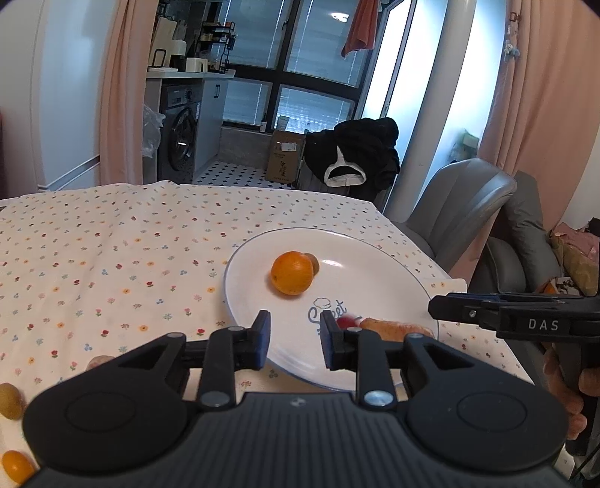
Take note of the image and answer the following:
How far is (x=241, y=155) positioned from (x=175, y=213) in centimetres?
246.5

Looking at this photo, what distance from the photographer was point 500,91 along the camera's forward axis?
31.27 inches

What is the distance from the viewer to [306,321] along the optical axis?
0.835 ft

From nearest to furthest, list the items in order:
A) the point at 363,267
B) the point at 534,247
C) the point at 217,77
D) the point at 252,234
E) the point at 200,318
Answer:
the point at 200,318, the point at 363,267, the point at 252,234, the point at 534,247, the point at 217,77

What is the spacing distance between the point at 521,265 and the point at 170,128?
6.675 ft

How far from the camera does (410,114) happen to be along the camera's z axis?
1279 millimetres

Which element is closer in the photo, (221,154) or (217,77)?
(217,77)

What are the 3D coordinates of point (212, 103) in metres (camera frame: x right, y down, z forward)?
(-0.704, -1.226, 2.013)

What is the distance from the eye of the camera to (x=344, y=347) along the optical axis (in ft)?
0.33

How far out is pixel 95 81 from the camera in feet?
2.21

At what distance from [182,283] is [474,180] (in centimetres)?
112.0

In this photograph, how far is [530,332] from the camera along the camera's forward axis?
116 millimetres

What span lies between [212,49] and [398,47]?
1725 mm

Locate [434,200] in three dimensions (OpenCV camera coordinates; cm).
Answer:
(61.2, -22.7, 113.1)

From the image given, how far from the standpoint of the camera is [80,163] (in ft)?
2.52

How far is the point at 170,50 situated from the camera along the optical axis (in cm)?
136.0

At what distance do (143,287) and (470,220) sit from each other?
991 millimetres

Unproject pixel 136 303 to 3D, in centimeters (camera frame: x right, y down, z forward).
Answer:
(-14.9, 4.9, 22.5)

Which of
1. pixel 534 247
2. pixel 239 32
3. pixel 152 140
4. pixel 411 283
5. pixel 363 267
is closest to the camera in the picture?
pixel 411 283

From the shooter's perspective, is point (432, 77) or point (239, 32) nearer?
point (432, 77)

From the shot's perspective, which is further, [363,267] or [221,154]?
[221,154]

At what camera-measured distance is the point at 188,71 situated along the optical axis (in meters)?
1.46

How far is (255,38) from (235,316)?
2833mm
